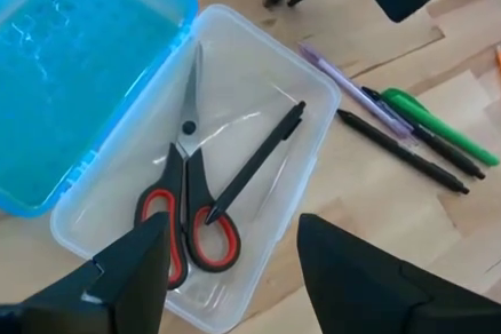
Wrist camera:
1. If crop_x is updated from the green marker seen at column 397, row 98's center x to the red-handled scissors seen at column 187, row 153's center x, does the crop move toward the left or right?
Left.
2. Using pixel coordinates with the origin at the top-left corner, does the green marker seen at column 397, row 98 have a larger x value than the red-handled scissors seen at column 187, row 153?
Yes.
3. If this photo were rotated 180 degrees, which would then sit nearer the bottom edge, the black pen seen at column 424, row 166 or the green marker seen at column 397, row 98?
The green marker.
